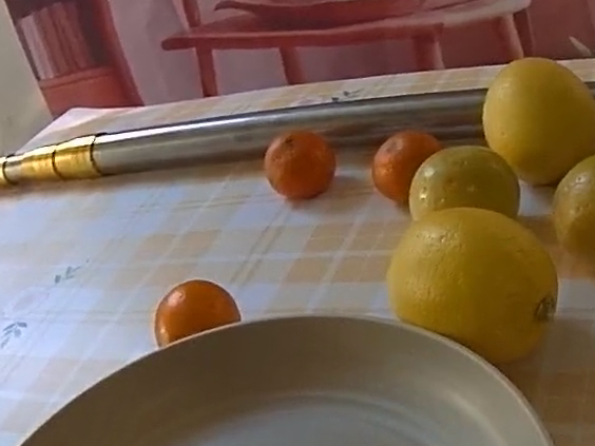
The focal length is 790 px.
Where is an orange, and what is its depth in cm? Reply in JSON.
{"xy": [294, 162], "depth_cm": 40.4}
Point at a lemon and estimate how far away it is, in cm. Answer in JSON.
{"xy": [471, 276], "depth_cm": 25.6}
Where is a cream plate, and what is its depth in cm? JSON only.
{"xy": [202, 433], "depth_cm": 27.9}
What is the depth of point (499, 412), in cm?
23.2
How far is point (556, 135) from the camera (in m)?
0.348
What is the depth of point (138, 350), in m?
0.341
